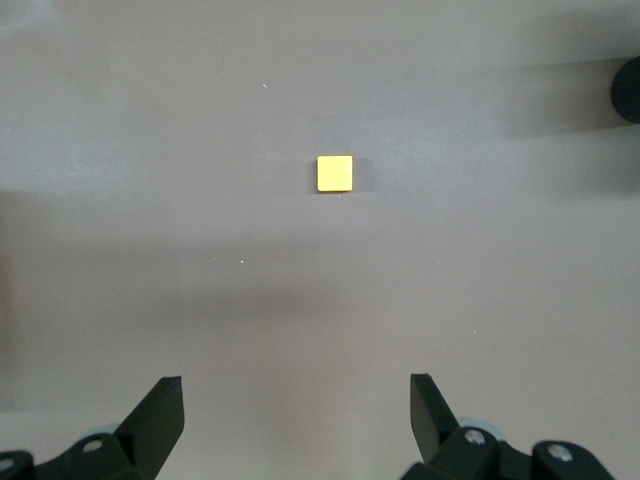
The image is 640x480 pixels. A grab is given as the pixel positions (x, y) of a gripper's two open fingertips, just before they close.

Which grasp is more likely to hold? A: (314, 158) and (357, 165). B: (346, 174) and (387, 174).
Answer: A

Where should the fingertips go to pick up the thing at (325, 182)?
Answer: [[312, 173], [357, 173]]

